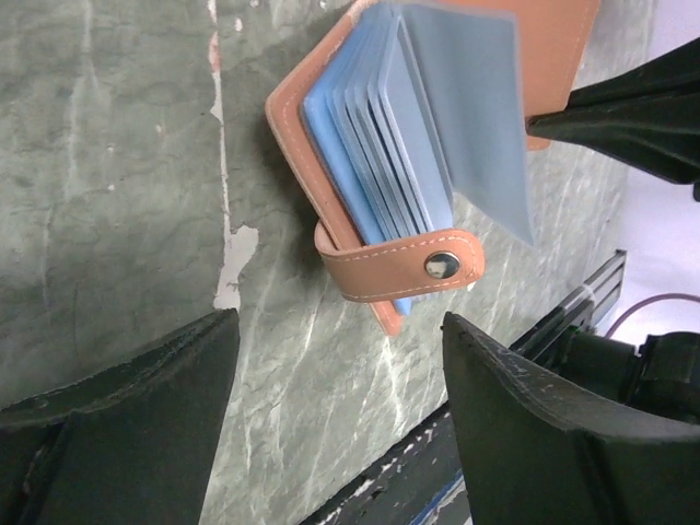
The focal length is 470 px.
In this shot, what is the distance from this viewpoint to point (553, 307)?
0.441 metres

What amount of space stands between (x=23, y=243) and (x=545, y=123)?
8.10 inches

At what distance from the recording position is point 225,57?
13.5 cm

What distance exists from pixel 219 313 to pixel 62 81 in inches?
2.72

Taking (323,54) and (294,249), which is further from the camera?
(294,249)

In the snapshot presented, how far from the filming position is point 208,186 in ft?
0.453

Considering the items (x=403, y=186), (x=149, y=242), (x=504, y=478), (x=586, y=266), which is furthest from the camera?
(x=586, y=266)

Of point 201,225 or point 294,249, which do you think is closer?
point 201,225

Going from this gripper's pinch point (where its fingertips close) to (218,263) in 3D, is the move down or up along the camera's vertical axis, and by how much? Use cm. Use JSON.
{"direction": "up", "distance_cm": 1.8}

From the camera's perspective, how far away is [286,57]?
0.494ft

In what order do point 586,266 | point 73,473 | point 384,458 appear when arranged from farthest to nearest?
point 586,266 > point 384,458 > point 73,473

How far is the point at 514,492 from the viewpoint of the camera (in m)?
0.080

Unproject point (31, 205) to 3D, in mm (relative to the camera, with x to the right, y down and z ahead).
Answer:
(-71, -13, 106)

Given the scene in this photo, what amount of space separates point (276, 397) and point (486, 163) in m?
0.119

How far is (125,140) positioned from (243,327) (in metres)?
0.069

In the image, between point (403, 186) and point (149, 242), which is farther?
point (403, 186)

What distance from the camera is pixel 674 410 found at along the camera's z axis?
1.193 feet

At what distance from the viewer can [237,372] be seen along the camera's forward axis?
161 mm

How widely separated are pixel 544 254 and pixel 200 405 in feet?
1.107

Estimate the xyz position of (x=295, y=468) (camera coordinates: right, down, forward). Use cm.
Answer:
(-2.2, 8.6, 19.5)

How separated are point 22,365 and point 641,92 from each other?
9.01 inches

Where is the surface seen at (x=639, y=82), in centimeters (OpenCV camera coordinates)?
(11.7, -7.2, 18.7)

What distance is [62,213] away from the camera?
0.363 ft

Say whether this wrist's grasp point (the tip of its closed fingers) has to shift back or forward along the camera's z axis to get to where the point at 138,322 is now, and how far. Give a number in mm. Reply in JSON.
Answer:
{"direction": "back", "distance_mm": 19}

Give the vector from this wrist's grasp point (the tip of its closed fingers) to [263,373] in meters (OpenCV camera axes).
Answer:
(-0.027, 0.021, 0.020)

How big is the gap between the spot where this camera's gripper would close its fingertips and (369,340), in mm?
70

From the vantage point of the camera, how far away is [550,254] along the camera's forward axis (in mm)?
400
